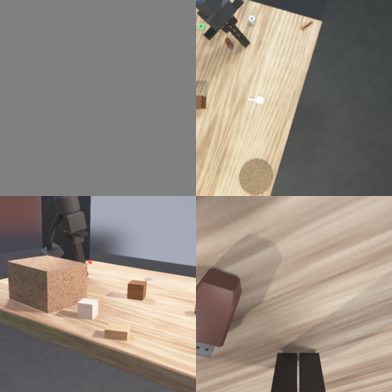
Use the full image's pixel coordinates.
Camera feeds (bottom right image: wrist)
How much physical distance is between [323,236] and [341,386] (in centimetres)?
10.2

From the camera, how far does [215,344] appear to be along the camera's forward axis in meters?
0.069

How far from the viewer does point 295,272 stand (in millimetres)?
67

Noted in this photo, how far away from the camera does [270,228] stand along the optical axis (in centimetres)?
5.8

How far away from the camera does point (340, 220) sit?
5.7 centimetres

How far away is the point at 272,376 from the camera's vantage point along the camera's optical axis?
0.106 m

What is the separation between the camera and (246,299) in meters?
0.073

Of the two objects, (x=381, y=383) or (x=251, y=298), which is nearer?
(x=251, y=298)

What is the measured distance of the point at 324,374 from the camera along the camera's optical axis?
0.355 feet

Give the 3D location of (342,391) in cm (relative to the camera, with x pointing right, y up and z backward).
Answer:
(3.3, -6.7, -12.1)

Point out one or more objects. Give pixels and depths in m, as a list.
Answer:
- plug (211, 311): 0.060 m

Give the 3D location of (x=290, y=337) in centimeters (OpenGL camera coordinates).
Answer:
(-0.2, -2.1, -8.8)

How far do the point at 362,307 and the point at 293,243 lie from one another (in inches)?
1.68

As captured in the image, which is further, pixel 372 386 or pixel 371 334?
pixel 372 386

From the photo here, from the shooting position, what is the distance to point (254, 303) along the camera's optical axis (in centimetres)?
7.5

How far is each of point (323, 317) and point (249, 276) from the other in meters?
0.037

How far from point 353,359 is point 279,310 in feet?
0.181
